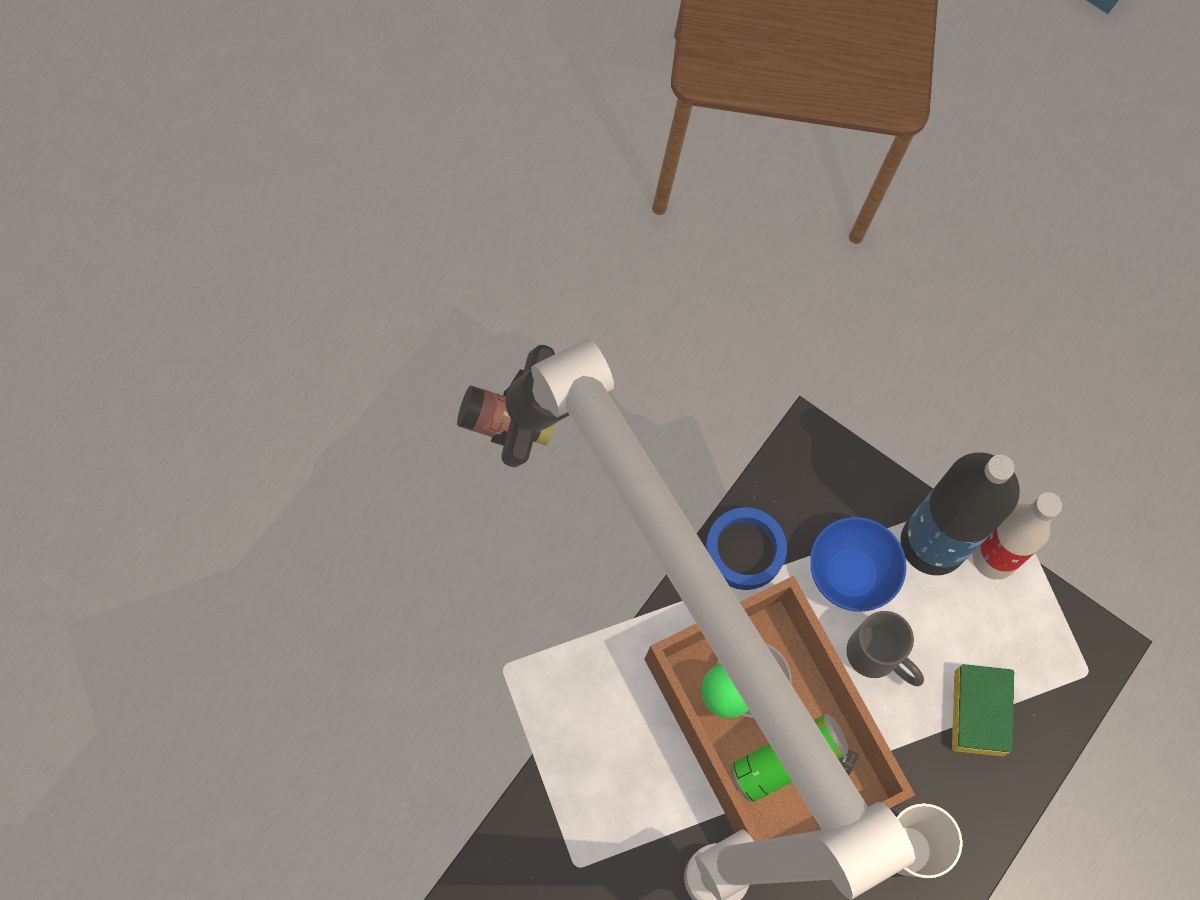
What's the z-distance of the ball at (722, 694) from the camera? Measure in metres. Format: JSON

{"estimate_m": 2.3}

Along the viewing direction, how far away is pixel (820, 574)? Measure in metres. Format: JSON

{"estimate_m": 2.4}

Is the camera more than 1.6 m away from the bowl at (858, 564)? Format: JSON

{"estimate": true}

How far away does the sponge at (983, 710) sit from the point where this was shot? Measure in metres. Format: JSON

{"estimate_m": 2.3}

